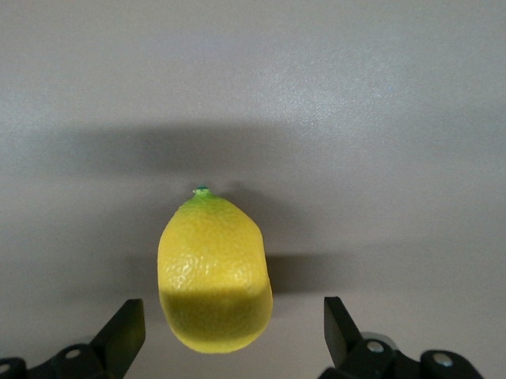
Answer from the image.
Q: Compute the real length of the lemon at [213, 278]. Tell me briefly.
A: Taking its longest dimension, the lemon at [213, 278] measures about 9.2 cm.
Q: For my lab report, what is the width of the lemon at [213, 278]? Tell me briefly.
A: A gripper closing on the lemon at [213, 278] needs an opening of about 5.6 cm.
